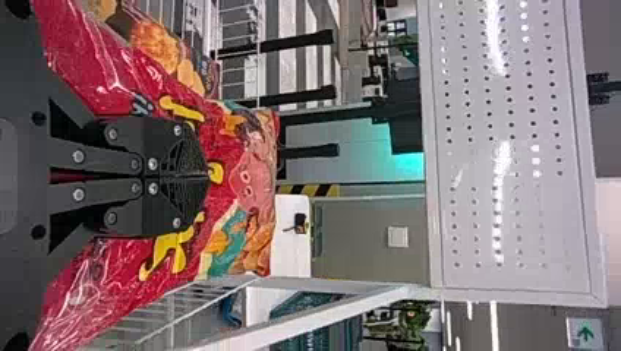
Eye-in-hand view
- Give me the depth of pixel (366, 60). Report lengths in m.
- about 7.301 m
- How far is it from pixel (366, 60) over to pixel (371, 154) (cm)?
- about 593.9 cm
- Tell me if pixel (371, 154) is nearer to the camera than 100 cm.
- no
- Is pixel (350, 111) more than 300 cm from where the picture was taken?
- no
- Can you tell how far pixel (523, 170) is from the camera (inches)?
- about 15.6 in
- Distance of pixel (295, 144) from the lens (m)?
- about 2.156 m
